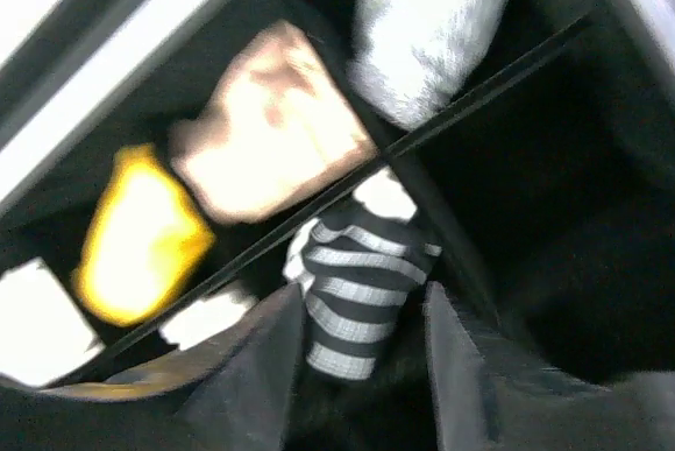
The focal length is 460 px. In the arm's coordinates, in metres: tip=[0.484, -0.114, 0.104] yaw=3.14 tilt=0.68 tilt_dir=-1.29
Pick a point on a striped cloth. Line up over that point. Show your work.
Striped cloth: at (356, 259)
Where the gripper would land: (394, 259)
Error right in the picture ≈ -0.016 m
Error up in the picture ≈ 0.000 m
Picture right, in the arm's axes = (cos(yaw), sin(yaw)) = (cos(3.14), sin(3.14)) = (-1.000, 0.002)
Picture up, in the arm's axes = (-sin(yaw), cos(yaw)) = (-0.002, -1.000)
Move = error right × picture right + error up × picture up = -0.016 × (-1.000, 0.002) + 0.000 × (-0.002, -1.000) = (0.016, 0.000) m
Goal = tip + move = (0.484, -0.114) + (0.016, 0.000) = (0.500, -0.114) m
Length of the move = √(0.016² + 0.000²) = 0.016 m
Lined up to begin with (within 0.02 m)? 0.016 < 0.02, so yes
